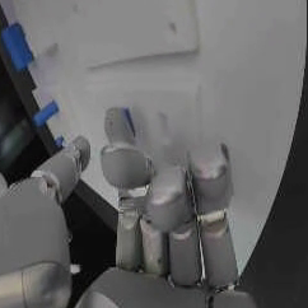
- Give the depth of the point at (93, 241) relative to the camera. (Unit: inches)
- 31.2 in
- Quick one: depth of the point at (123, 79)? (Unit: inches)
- 5.2 in
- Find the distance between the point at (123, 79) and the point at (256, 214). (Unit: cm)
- 12.8 cm
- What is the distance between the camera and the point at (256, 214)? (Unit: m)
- 0.114 m
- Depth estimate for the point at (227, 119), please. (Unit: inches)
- 3.8 in
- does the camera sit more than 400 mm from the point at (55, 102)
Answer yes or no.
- no
